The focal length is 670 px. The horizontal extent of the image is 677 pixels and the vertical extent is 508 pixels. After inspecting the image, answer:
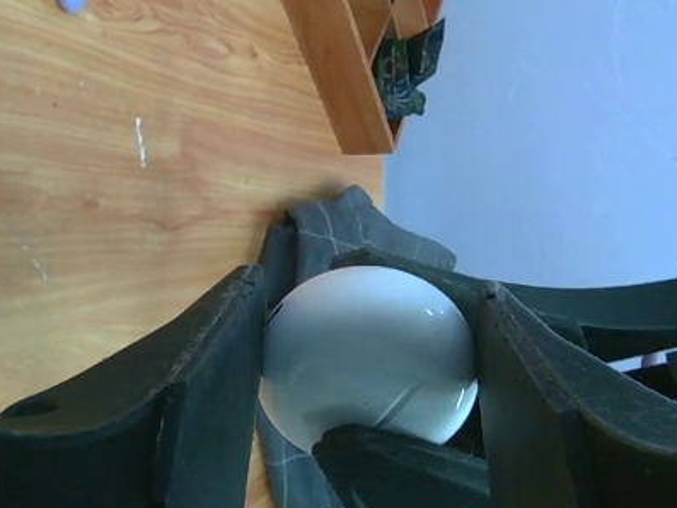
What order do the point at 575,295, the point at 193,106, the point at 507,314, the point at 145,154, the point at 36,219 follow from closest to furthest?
the point at 507,314 < the point at 575,295 < the point at 36,219 < the point at 145,154 < the point at 193,106

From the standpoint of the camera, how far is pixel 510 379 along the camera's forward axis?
0.10m

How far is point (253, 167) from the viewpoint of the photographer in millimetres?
462

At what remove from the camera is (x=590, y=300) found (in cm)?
20.7

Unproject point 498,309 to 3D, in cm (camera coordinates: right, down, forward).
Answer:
(2.9, 1.0, 12.1)

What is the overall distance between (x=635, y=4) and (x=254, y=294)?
68.8 cm

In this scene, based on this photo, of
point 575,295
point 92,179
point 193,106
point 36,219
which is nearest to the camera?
point 575,295

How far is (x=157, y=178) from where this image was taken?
36.9 cm

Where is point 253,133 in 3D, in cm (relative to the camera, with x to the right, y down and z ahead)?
(-5.8, -8.3, 45.8)

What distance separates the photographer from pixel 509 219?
0.73m

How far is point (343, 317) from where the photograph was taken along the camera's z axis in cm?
14.0

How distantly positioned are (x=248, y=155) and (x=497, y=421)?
36.9 centimetres

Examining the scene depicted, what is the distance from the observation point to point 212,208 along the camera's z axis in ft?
1.37

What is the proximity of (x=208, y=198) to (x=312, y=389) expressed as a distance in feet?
0.95

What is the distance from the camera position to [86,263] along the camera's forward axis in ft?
1.06

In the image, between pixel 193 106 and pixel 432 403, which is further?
pixel 193 106

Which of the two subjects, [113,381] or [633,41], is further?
[633,41]

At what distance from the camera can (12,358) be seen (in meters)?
0.29

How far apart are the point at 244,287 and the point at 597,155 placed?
0.64m

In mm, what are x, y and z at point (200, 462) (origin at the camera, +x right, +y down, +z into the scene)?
(-19, 29, 94)

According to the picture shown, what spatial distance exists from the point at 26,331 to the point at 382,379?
8.30 inches

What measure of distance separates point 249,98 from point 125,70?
123 mm

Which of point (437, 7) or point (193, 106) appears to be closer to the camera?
point (193, 106)
